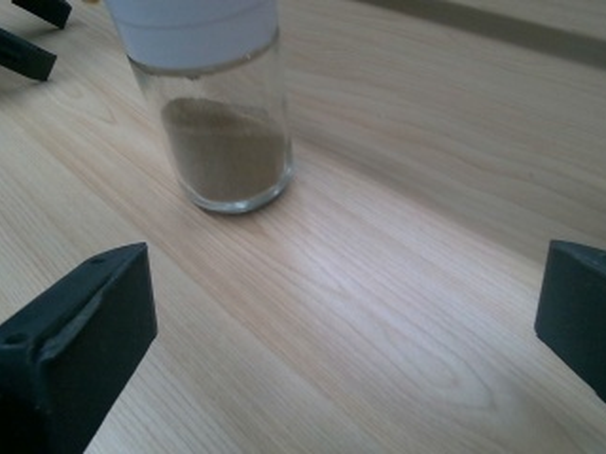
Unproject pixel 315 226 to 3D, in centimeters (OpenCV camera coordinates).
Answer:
(0.6, 0.0, 18.5)

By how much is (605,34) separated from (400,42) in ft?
0.447

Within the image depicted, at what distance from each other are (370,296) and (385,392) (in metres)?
0.037

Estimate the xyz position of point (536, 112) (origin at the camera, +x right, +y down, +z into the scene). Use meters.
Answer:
(0.130, -0.064, 0.226)

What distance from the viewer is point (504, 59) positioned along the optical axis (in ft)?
0.864

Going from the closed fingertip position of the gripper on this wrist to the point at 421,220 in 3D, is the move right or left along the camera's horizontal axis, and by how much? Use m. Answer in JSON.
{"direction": "right", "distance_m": 0.043}

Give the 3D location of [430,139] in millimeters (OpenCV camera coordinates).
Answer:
(68, -47, 218)

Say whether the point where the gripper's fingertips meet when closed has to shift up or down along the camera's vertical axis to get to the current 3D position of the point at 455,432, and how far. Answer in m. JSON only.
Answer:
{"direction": "down", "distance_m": 0.058}

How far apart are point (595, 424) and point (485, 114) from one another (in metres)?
0.162

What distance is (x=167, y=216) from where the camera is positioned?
0.196 meters

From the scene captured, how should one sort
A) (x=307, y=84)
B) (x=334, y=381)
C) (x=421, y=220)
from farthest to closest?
(x=307, y=84) → (x=421, y=220) → (x=334, y=381)

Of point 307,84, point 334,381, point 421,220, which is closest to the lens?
point 334,381

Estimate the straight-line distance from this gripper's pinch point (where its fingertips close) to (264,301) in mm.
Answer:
60

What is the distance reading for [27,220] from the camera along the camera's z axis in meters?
0.203

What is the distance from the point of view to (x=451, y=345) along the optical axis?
146 mm

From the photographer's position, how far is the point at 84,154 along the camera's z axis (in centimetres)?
23.2

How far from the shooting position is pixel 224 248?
7.12 inches

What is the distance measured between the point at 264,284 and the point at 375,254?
0.048 m

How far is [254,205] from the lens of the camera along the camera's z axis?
7.48 inches

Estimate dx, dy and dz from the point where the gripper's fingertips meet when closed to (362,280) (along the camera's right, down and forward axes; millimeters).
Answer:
(14, 15, 53)

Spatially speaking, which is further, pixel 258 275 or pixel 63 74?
pixel 63 74

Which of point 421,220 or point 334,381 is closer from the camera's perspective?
point 334,381

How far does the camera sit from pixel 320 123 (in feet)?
0.763

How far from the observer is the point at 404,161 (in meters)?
0.209

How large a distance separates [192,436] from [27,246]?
124 mm

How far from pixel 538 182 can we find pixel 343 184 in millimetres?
91

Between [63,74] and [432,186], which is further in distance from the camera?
[63,74]
